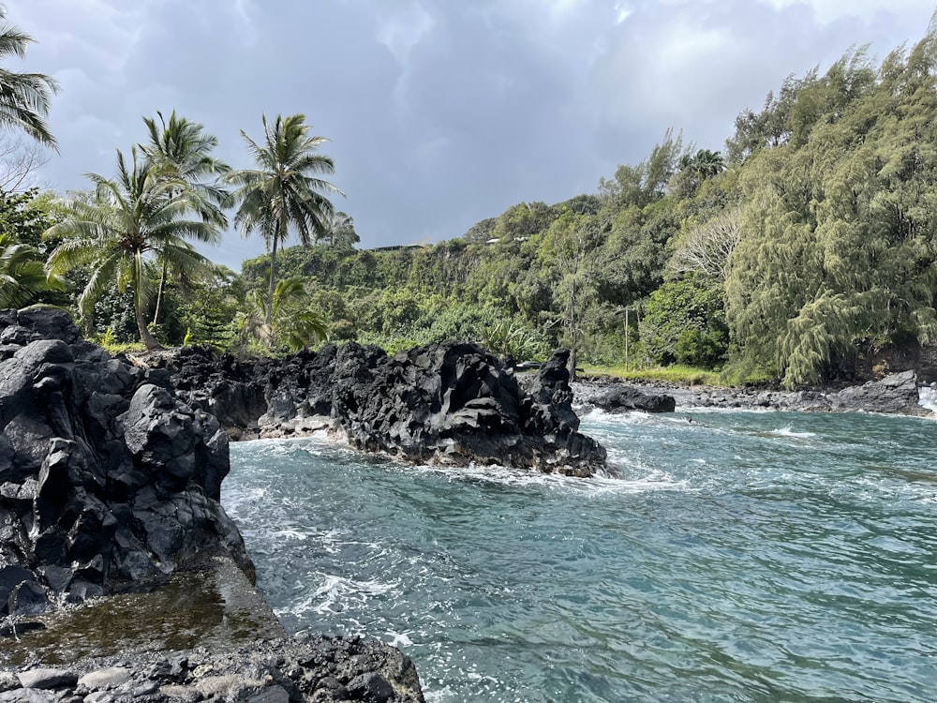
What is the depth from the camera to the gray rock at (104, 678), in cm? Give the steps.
Opposite edges: (78, 685), (131, 672)
True span across the view: about 33.4 cm
Span in the image = sqrt((131 - 78)^2 + (685 - 672)^2) = 55 px
Focal length: about 510 px
Depth = focal length * true span / span in the image = 510 * 33.4 / 55 = 309.7 cm
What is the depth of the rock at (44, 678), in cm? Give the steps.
Opposite edges: (17, 677), (78, 677)
True span across the view: about 35.1 cm
Span in the image = 78 - 17 = 61 px
Depth = focal length * true span / span in the image = 510 * 35.1 / 61 = 293.5 cm
